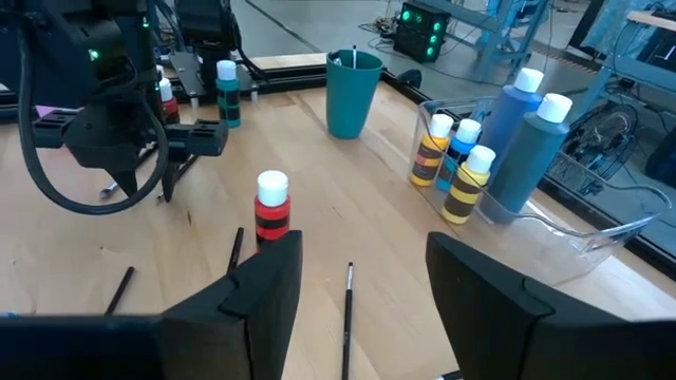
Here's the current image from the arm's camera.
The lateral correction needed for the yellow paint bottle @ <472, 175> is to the right.
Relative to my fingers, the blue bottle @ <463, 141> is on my right.
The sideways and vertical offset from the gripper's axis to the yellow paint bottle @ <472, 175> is 14 cm right and 7 cm down.
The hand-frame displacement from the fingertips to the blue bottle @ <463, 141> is 15 cm right, 4 cm down and 34 cm forward.
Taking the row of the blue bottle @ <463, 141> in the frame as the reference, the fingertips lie below it.
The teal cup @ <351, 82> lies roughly 43 cm from the fingertips.
